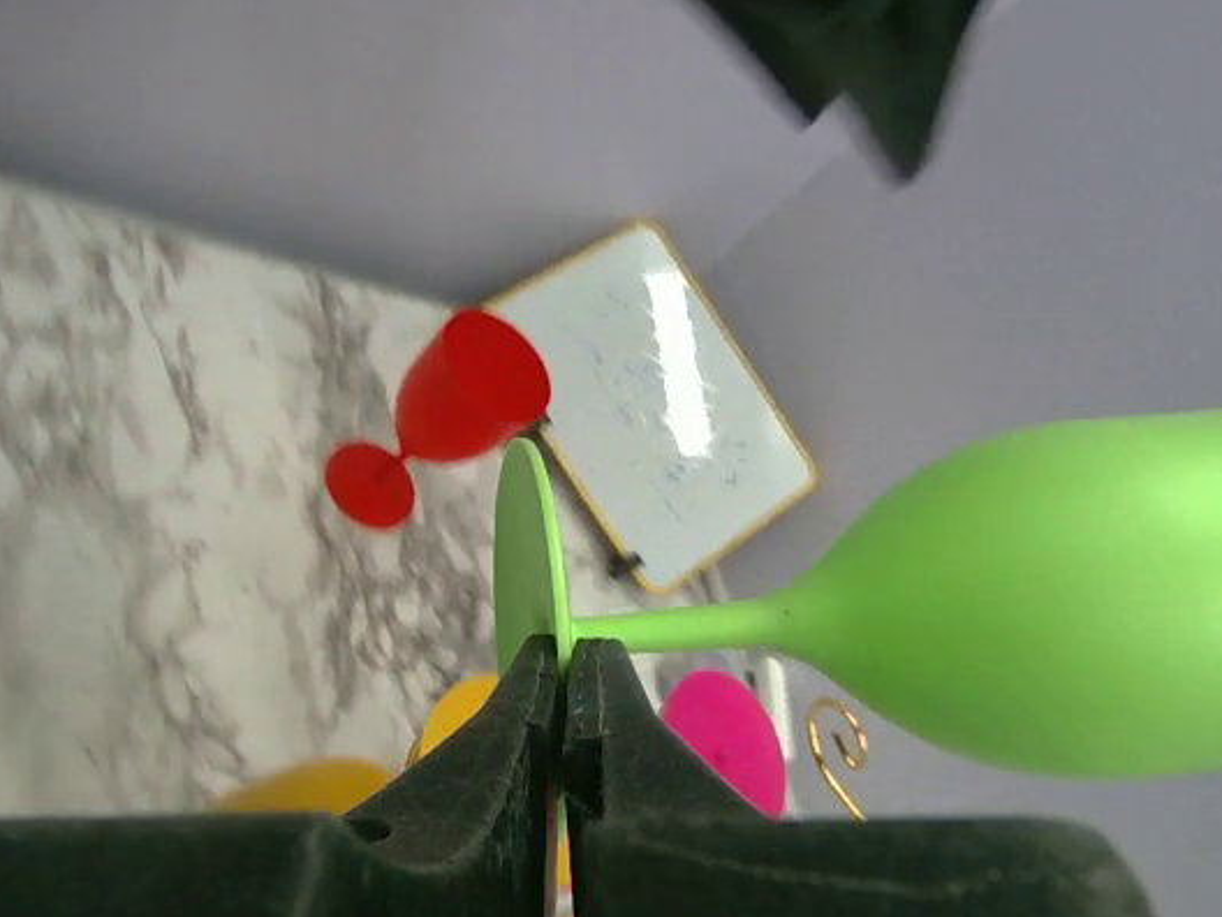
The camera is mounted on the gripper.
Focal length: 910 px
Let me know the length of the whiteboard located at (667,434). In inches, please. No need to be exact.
Best guess, 12 inches.
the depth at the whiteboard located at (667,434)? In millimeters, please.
It's roughly 831 millimeters from the lens.
